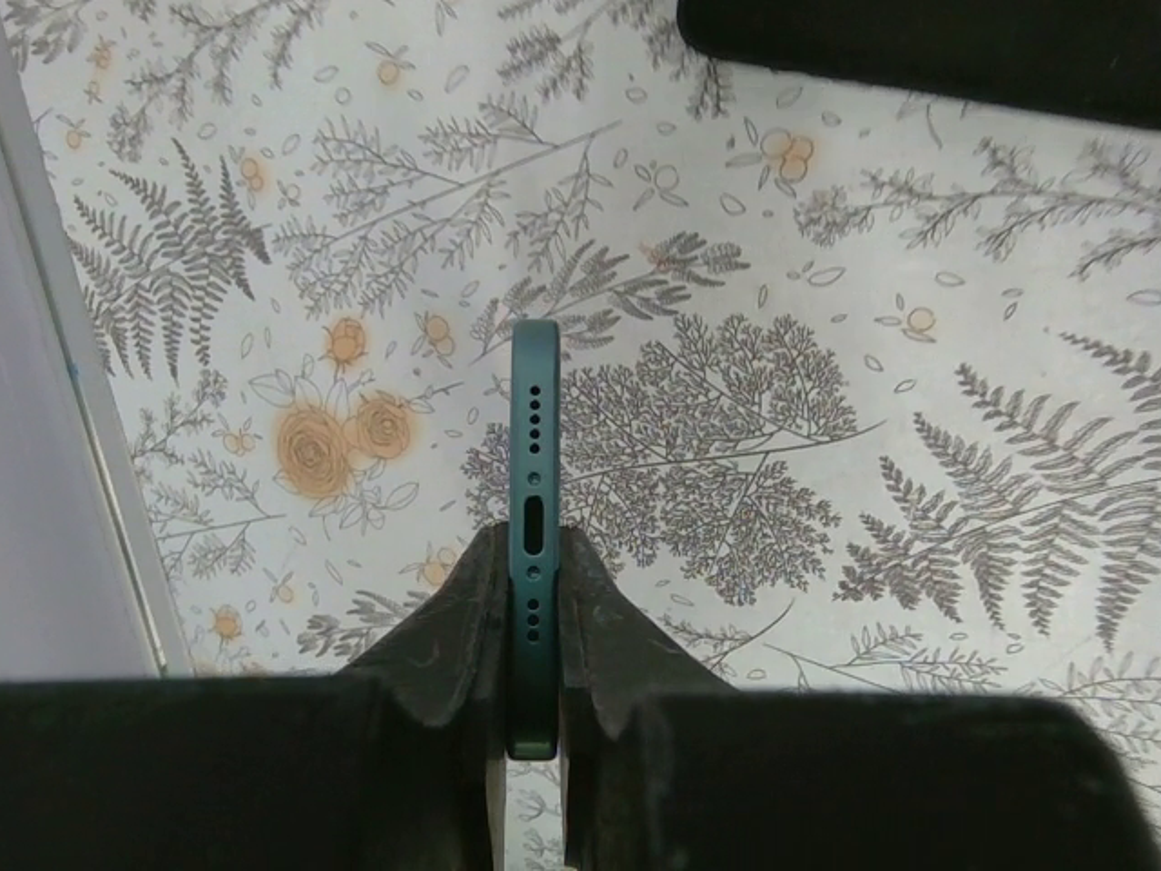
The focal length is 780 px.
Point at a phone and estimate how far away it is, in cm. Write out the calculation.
Position in the image: (537, 343)
Opposite edges: (532, 759), (536, 320)
Apparent size = sqrt((536 - 532)^2 + (759 - 320)^2) = 439 px
True size ≈ 6.7 cm
Depth = focal length * true size / apparent size = 780 * 6.7 / 439 = 11.9 cm
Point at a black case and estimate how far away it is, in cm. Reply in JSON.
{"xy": [1125, 62], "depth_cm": 20.6}
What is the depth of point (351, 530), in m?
0.35
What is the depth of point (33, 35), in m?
0.36
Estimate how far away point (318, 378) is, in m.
0.34
